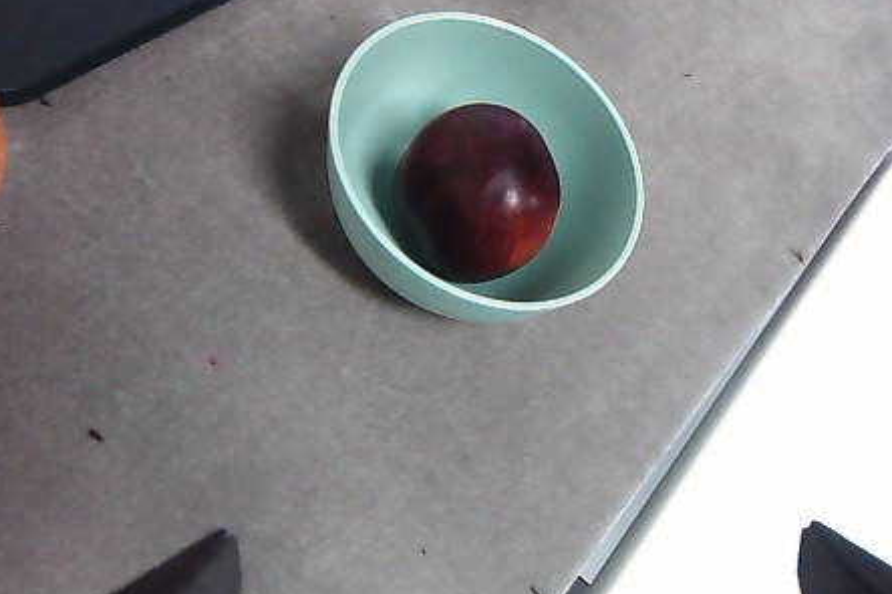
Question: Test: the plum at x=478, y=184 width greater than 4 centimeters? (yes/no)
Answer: Yes

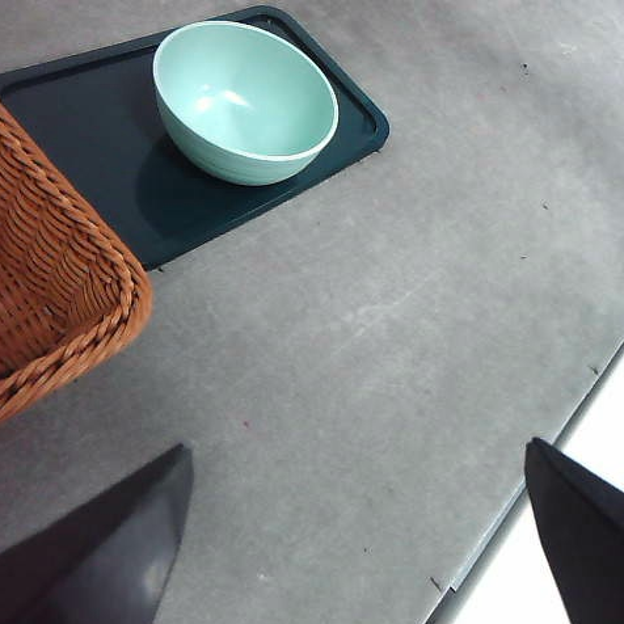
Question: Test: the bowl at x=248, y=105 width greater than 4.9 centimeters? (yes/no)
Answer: Yes

